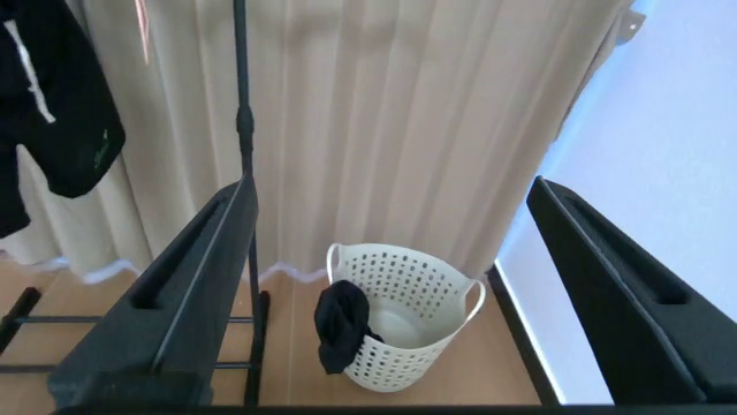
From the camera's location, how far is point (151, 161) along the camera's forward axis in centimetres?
107.9

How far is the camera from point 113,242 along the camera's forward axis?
51.73 inches

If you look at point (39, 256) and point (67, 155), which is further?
point (39, 256)

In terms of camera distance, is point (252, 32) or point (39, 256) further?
point (39, 256)

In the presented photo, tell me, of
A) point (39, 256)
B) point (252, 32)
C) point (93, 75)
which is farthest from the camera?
point (39, 256)

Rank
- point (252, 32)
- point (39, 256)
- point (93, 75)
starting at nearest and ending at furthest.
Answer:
point (93, 75), point (252, 32), point (39, 256)

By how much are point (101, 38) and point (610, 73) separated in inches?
52.30

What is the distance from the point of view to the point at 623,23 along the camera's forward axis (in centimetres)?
95.9

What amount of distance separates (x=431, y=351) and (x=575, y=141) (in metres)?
0.791

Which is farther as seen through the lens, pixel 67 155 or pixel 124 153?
pixel 124 153

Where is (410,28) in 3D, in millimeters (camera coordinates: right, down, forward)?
(108, -452, 919)

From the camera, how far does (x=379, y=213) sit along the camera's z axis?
52.46 inches

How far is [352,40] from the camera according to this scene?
0.925 m

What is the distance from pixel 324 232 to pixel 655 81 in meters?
1.070

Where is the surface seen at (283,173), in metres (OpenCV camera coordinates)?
(-0.270, -0.119, 1.212)

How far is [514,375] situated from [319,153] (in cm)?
101.2

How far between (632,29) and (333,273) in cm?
105.0

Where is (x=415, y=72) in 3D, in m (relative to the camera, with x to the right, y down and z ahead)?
(0.130, -0.371, 0.998)

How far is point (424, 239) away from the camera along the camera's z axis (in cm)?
144.4

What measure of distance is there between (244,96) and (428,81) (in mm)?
546

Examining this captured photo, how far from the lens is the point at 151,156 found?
3.502 ft

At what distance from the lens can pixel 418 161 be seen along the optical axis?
120.6cm

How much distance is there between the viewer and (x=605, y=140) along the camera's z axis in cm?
105.9
